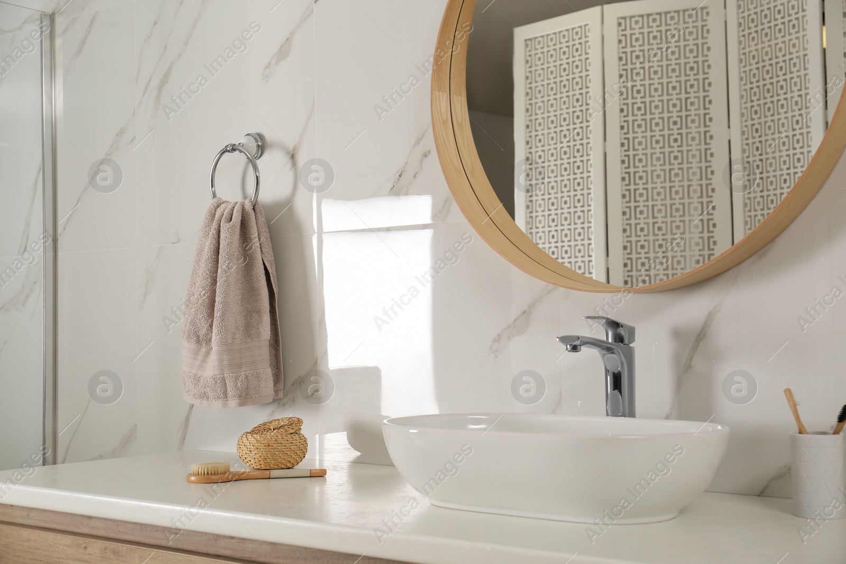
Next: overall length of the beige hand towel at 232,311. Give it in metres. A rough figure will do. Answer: 0.4 meters
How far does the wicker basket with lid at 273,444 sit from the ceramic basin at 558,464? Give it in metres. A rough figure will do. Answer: 0.6 meters
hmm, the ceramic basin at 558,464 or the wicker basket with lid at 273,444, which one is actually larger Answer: the ceramic basin
